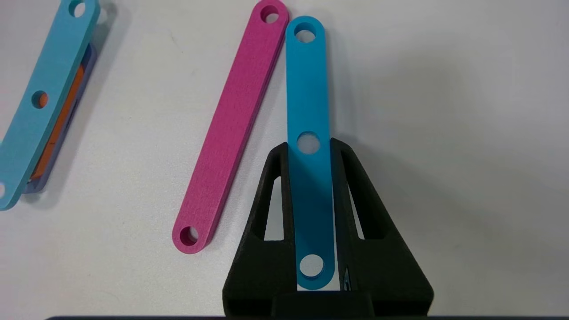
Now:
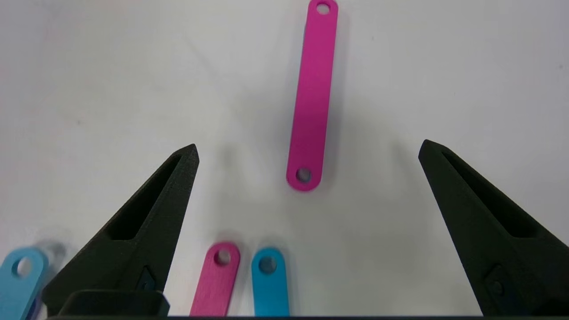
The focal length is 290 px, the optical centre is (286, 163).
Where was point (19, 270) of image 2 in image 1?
[75, 11]
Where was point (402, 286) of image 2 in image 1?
[479, 69]
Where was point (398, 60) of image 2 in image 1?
out of view
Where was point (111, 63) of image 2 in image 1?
out of view
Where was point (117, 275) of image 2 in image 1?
on the gripper
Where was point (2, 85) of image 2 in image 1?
out of view
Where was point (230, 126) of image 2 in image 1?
out of view
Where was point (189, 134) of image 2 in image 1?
out of view
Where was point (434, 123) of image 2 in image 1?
out of view
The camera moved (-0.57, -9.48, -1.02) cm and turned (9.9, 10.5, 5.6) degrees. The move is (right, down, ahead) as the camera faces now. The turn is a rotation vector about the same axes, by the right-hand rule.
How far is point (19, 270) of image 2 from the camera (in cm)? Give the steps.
Match in image 1: (75, 11)
Lens distortion: small
With the camera's turn undone = (75, 11) rotated by (-9.9, -10.5, -5.6) degrees = (-13, 76)
Parallax in y = 76 − 270 = -194 px
Pixels from centre = 76 − 163 = -87 px
Depth = (focal length × move down − pixels from centre × move ahead) ÷ parallax = (290 × (-9.48) − (-87) × (-1.02)) ÷ (-194) = (-2749.2 − 88.74) ÷ (-194) = -2837.94 ÷ (-194) = 14.6 cm
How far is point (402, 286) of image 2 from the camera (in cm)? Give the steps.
Match in image 1: (479, 69)
Lens distortion: small
With the camera's turn undone = (479, 69) rotated by (-9.9, -10.5, -5.6) degrees = (398, 114)
Parallax in y = 114 − 286 = -172 px
Pixels from centre = 114 − 163 = -49 px
Depth = (focal length × move down − pixels from centre × move ahead) ÷ parallax = (290 × (-9.48) − (-49) × (-1.02)) ÷ (-172) = (-2749.2 − 49.98) ÷ (-172) = -2799.18 ÷ (-172) = 16.3 cm
